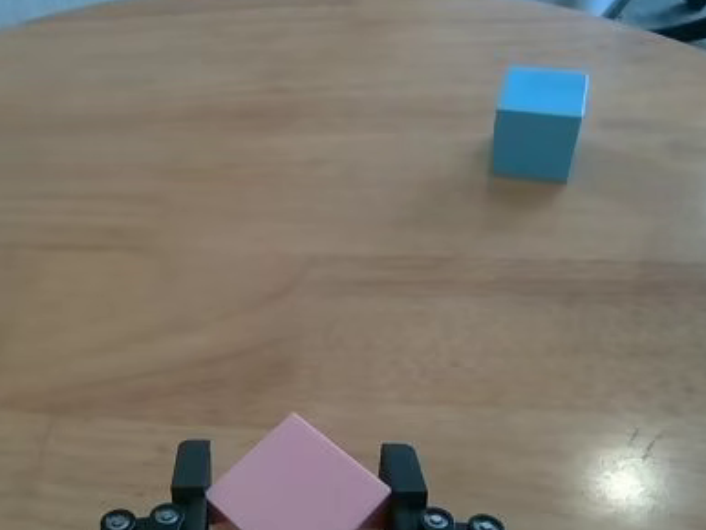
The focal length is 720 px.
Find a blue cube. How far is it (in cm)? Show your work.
Position in the image: (542, 101)
Opposite edges: (533, 177), (545, 70)
Size in the image = √((545 - 533)² + (177 - 70)²) = 108 px
True size ≈ 4.0 cm
Depth = focal length · true size / size in the image = 720 · 4.0 / 108 = 26.7 cm
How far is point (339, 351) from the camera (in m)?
0.232
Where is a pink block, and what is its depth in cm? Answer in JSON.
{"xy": [299, 507], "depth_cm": 16.1}
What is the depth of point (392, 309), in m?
0.241
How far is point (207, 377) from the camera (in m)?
0.232
